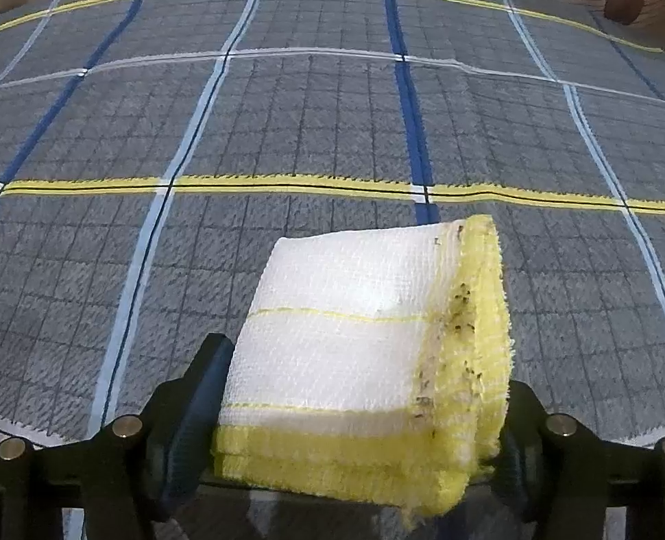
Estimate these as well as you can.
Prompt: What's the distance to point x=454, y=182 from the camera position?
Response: About 0.167 m

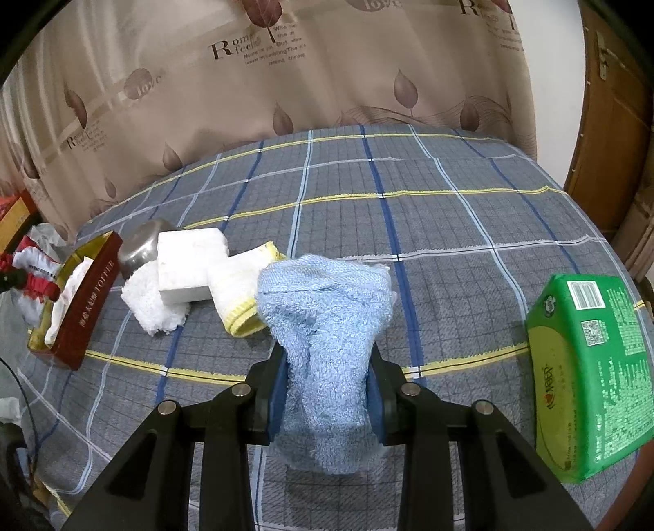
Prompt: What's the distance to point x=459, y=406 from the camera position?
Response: About 0.069 m

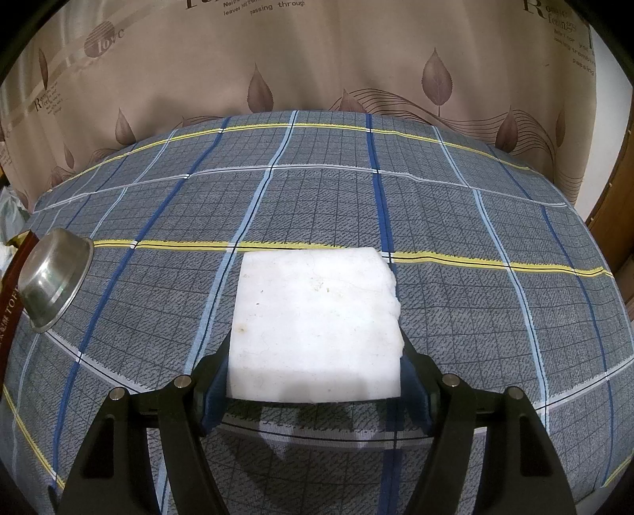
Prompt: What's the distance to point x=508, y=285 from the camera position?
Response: About 0.136 m

